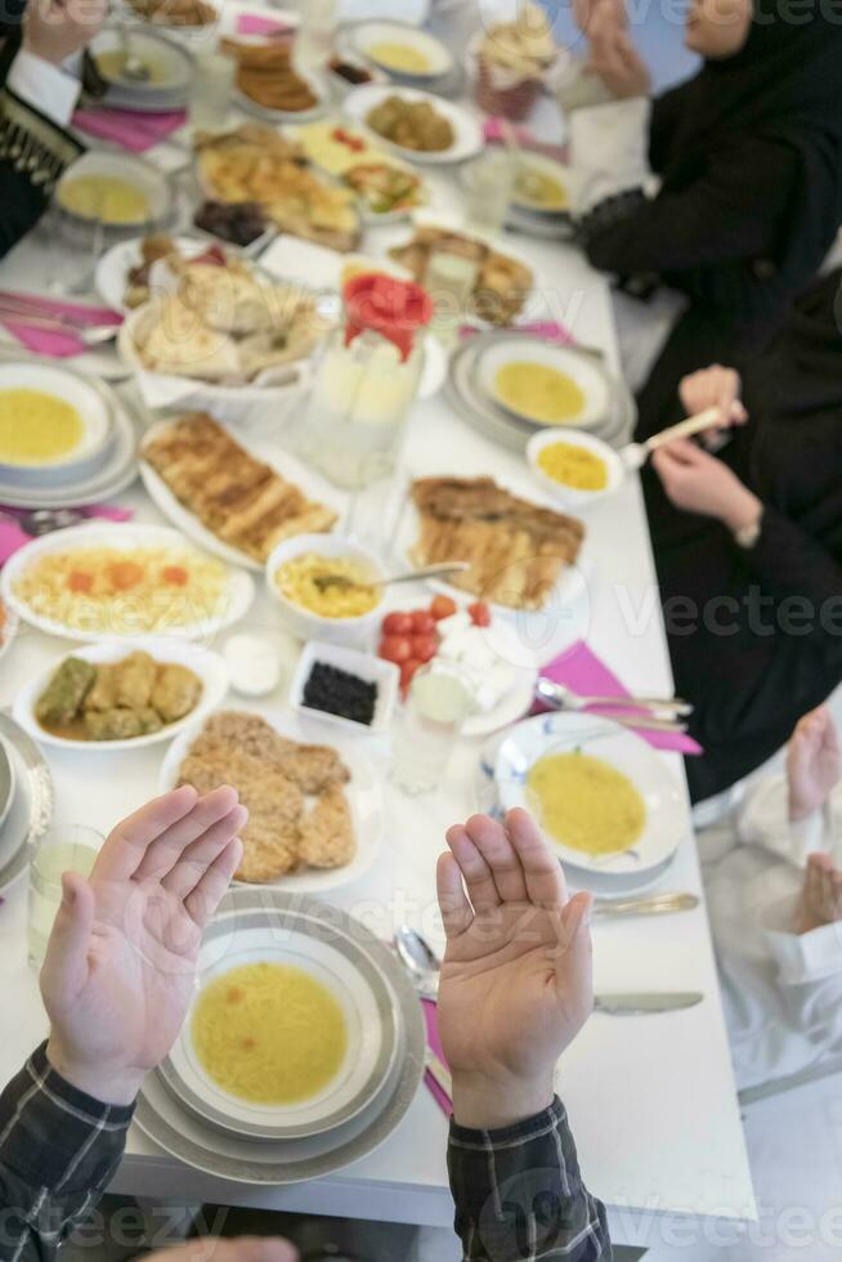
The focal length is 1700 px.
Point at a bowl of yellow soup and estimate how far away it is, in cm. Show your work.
Pixel: (286, 1026)
Opposite edges: (250, 1137), (319, 905)
Size in the image = √((319 − 250)² + (1137 − 905)²) = 242 px
True size ≈ 21.1 cm
Distance = focal length × true size ÷ size in the image = 1700 × 21.1 ÷ 242 = 148.2 cm
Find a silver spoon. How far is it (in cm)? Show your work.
Pixel: (393, 578)
Opposite edges: (316, 585), (470, 567)
Size in the image = √((470 − 316)² + (585 − 567)²) = 155 px
True size ≈ 17.2 cm
Distance = focal length × true size ÷ size in the image = 1700 × 17.2 ÷ 155 = 188.6 cm
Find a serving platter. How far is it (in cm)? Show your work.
Pixel: (313, 1146)
Opposite edges: (238, 1180), (359, 925)
Size in the image = √((359 − 238)² + (1180 − 925)²) = 282 px
True size ≈ 23.8 cm
Distance = focal length × true size ÷ size in the image = 1700 × 23.8 ÷ 282 = 143.5 cm
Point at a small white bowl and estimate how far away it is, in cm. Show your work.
Pixel: (120, 652)
Opposite edges: (12, 711), (225, 670)
Size in the image = √((225 − 12)² + (711 − 670)²) = 217 px
True size ≈ 21.7 cm
Distance = focal length × true size ÷ size in the image = 1700 × 21.7 ÷ 217 = 170.0 cm
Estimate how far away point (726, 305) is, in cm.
262.0
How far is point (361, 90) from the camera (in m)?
2.71
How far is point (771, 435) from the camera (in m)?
2.30
